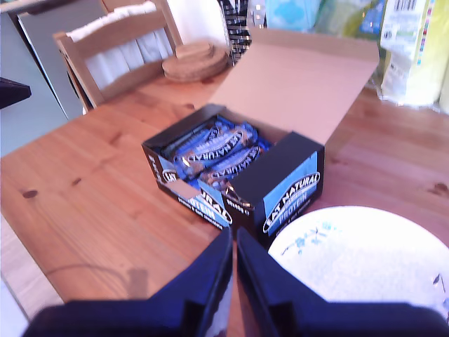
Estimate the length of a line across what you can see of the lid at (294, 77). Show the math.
Actual span ≈ 15.3 cm
Endpoints: (277, 126), (311, 33)
Span in the image = sqrt((311 - 277)^2 + (126 - 33)^2) = 99 px
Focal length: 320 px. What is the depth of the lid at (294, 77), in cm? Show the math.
Depth = focal length * actual span / span in the image = 320 * 15.3 / 99 = 49.5 cm
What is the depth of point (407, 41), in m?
0.506
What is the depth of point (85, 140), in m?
0.707
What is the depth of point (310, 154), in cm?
38.9
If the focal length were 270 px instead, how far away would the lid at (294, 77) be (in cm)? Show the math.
Depth = focal length * actual span / span in the image = 270 * 15.3 / 99 = 41.7 cm
